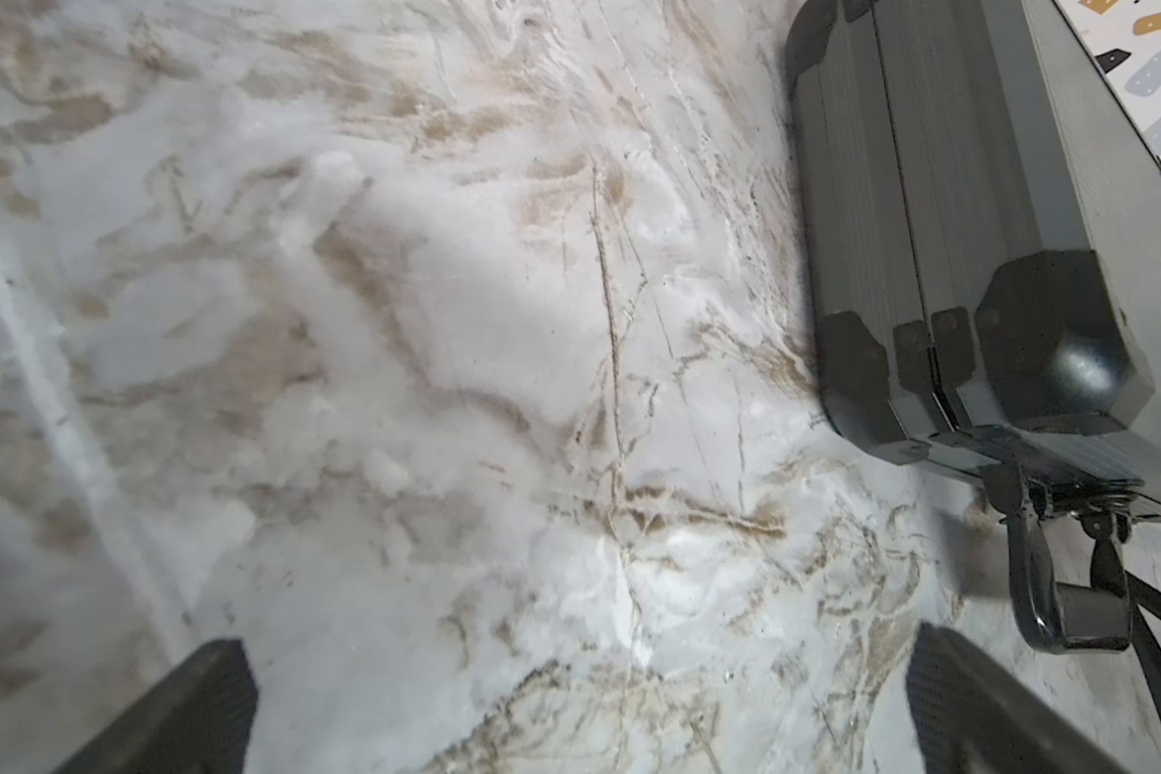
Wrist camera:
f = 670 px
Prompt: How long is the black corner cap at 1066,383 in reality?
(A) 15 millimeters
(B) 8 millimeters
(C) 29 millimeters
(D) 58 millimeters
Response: D

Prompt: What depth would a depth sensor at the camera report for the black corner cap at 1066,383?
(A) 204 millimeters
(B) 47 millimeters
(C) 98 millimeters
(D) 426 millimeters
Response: A

